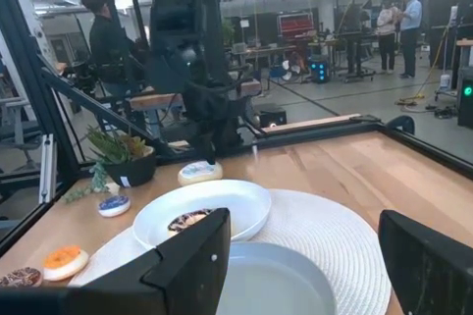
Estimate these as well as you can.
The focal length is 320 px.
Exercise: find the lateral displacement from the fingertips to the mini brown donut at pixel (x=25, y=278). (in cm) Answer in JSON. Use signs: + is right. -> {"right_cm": -30.0}
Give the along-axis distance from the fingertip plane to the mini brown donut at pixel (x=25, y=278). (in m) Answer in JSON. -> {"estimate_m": 0.201}
